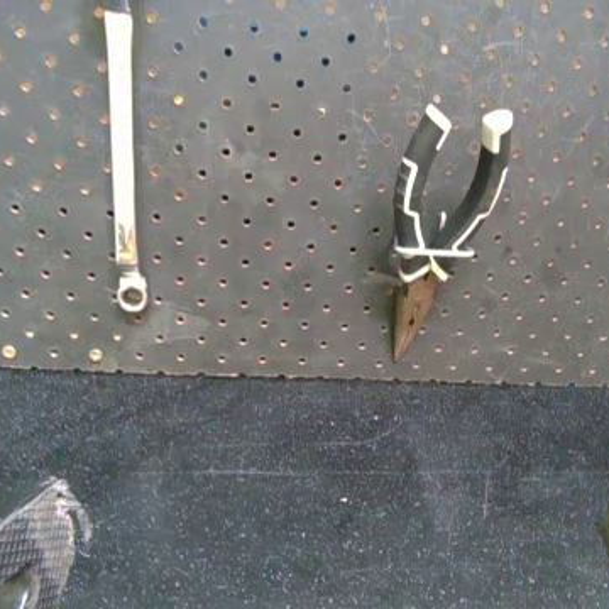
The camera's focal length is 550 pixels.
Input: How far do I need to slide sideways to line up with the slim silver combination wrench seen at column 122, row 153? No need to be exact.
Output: 13 cm to the left or so.
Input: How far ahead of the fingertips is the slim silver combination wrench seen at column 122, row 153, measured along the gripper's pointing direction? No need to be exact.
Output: About 24 cm.
